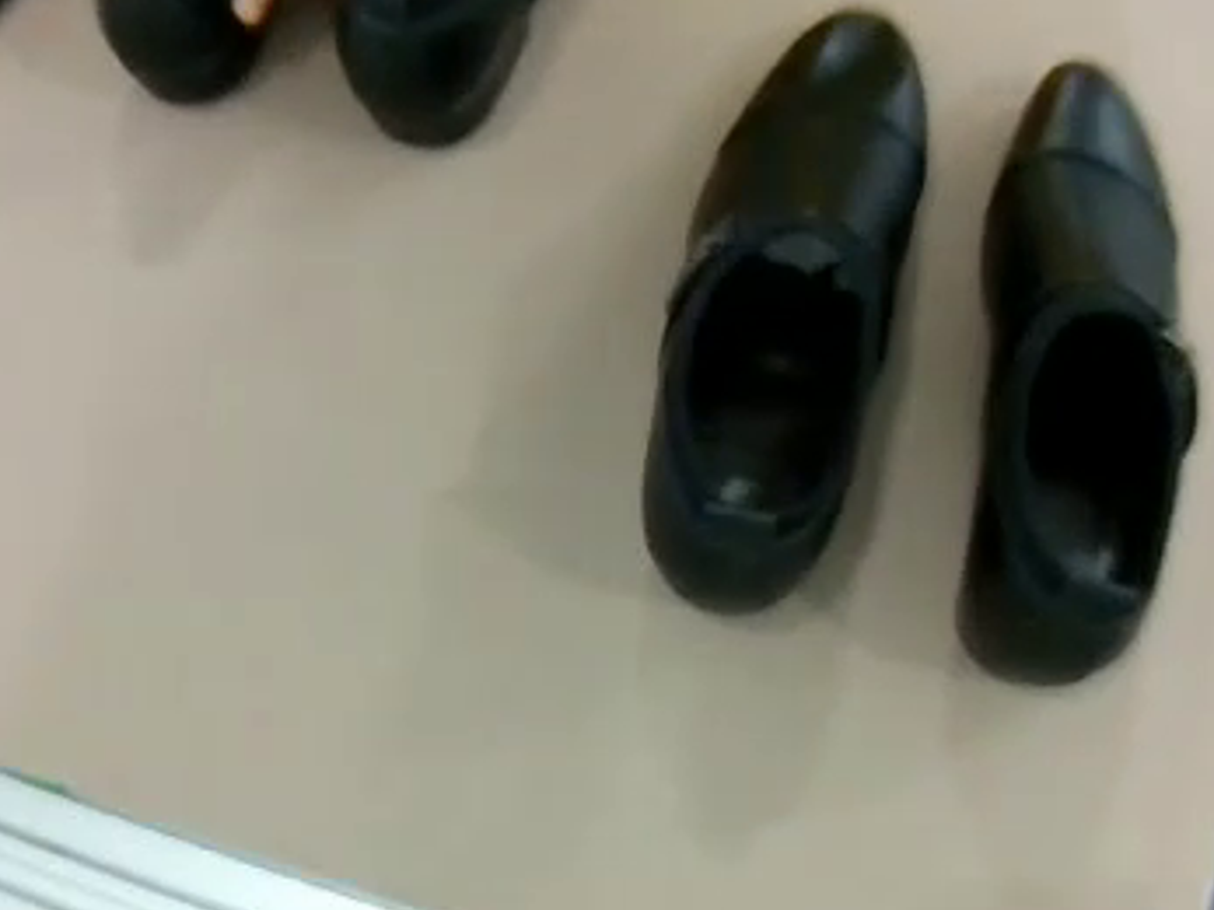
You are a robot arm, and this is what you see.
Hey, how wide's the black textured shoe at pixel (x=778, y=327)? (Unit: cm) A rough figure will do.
8 cm
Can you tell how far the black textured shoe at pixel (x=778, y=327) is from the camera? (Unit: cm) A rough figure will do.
47 cm
